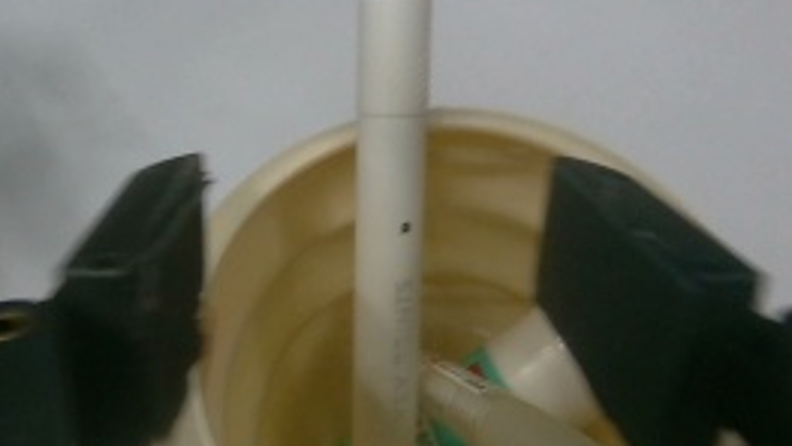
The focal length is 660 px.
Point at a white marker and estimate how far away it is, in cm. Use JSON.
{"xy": [386, 167], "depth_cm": 11.4}
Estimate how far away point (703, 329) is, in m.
0.065
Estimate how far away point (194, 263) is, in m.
0.085
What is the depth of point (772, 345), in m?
0.063
